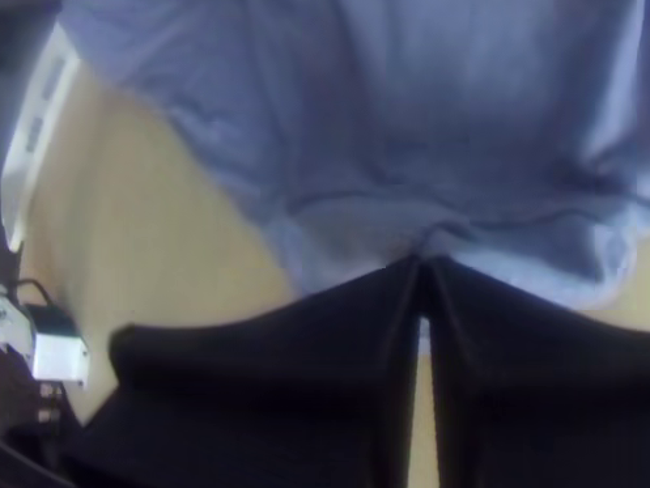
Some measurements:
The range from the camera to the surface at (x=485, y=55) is 20.3 cm.
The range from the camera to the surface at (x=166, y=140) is 37.5 cm.
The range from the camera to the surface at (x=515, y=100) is 19.3 cm.
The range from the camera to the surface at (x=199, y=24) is 36.5 cm.
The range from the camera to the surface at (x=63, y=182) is 52.0 cm.
